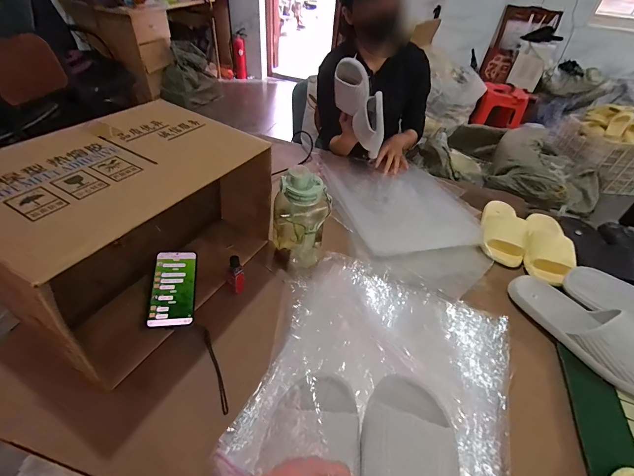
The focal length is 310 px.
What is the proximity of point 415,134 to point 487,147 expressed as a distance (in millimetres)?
370

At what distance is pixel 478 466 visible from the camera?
40.0 centimetres

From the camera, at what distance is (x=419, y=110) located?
1130 millimetres

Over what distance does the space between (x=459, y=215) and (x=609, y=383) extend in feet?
1.392

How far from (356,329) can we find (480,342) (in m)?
0.211

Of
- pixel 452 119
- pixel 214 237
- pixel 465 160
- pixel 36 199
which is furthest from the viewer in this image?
pixel 452 119

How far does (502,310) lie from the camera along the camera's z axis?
653mm

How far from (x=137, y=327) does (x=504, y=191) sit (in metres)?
1.053

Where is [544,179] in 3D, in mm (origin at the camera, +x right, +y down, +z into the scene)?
(671, -172, 915)

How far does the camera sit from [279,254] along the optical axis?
0.668 metres

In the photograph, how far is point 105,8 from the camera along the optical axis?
1.905 m

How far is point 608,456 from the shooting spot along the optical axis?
46.1 centimetres

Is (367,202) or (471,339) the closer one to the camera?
(471,339)

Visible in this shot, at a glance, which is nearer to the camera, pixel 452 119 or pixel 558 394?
pixel 558 394

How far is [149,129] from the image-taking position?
1.759ft

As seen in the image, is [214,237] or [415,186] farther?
[415,186]

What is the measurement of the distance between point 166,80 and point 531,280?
2.685m

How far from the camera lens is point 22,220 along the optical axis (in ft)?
1.144

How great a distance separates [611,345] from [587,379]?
0.245 ft

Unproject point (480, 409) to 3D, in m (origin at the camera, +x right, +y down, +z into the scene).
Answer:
(0.240, 0.252, 0.456)

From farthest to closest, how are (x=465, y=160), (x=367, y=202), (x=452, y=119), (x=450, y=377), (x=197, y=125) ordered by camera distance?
(x=452, y=119) → (x=465, y=160) → (x=367, y=202) → (x=197, y=125) → (x=450, y=377)

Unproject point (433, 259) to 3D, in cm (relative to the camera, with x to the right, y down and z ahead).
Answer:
(27.2, 5.0, 72.3)

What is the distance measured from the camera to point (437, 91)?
2.190 meters
